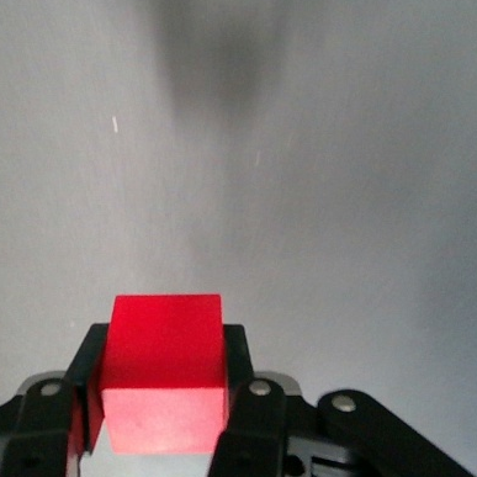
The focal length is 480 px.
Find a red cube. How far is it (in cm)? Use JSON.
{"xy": [164, 391], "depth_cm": 12.8}
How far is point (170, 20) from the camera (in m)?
0.191
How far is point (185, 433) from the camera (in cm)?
13.8
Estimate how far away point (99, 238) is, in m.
0.254
